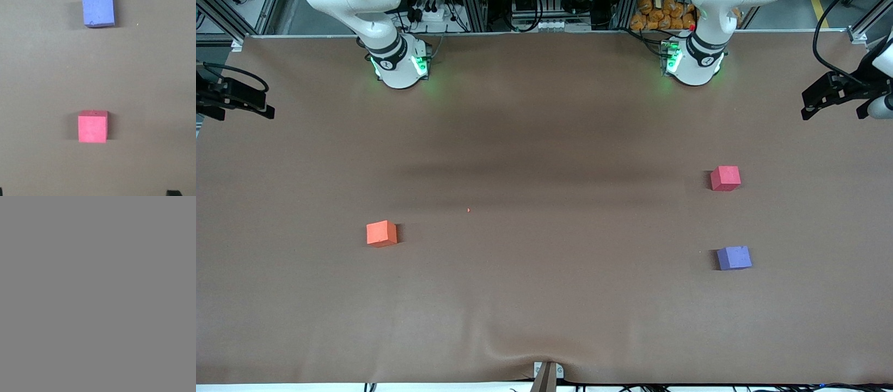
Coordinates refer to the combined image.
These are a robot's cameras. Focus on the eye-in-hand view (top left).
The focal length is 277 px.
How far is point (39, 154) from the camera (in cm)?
67.6
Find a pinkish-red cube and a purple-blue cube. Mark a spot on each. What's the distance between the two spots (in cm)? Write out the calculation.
Pinkish-red cube: at (93, 126), depth ≈ 59.6 cm
Purple-blue cube: at (98, 10), depth ≈ 55.0 cm
Difference across the image ≈ 23.6 cm
Depth difference = 59.6 - 55.0 = 4.6 cm
Distance = √(difference across the image² + depth difference²) = √(23.6² + 4.6²) = 24.0 cm
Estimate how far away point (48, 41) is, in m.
0.627
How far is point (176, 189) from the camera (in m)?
0.668
